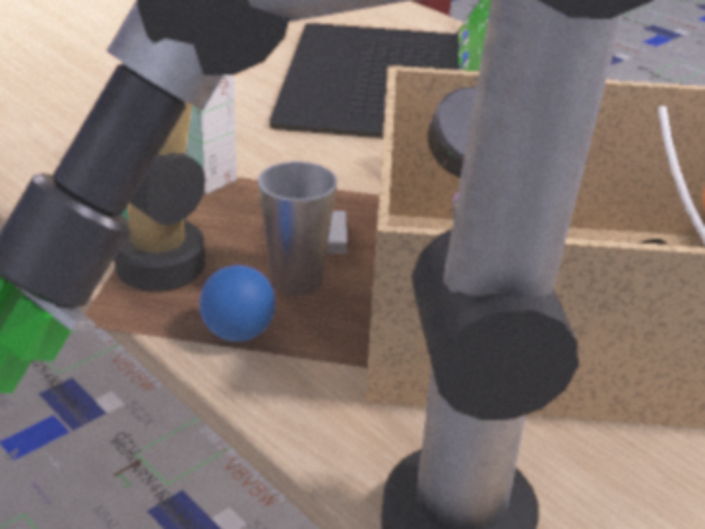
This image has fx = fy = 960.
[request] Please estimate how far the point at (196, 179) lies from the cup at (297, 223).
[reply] 103 mm
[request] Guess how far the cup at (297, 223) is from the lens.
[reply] 859 mm
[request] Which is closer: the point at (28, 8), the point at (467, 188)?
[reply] the point at (467, 188)
